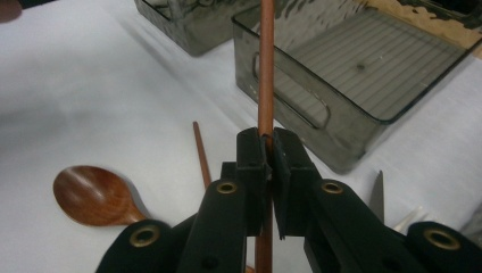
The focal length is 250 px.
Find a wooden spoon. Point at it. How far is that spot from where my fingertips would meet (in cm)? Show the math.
Where the fingertips would meet: at (260, 150), depth ≈ 11.2 cm
Wooden spoon: at (91, 191), depth ≈ 19.0 cm
Forward = object depth - fingertip depth = 19.0 - 11.2 = 7.8 cm
Right of the fingertips ≈ -12.4 cm
Down from the fingertips ≈ 3.6 cm
Total distance = √(forward² + right² + down²) = √(7.8² + (-12.4)² + 3.6²) = 15.1 cm
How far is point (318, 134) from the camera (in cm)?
19.9
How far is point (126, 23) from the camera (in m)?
0.345
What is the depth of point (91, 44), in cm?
31.9
